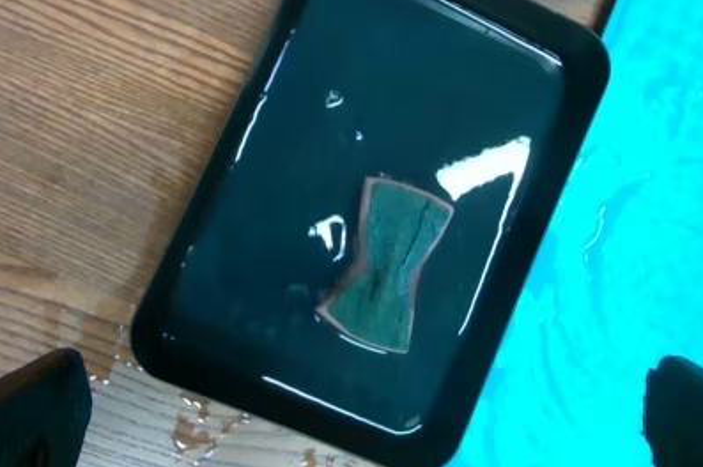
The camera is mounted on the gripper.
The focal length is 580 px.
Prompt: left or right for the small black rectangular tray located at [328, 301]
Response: left

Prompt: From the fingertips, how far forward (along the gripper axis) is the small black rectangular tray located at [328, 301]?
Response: 19.2 cm

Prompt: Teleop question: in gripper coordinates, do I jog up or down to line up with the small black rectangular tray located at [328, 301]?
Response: down

